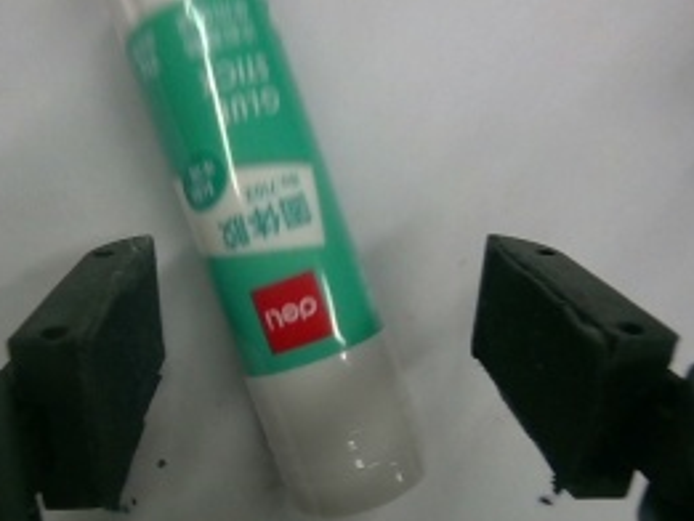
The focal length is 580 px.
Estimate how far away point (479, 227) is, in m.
0.121
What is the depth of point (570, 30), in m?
0.124
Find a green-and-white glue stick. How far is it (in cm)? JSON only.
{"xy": [200, 41], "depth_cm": 8.3}
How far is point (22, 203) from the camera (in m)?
0.102
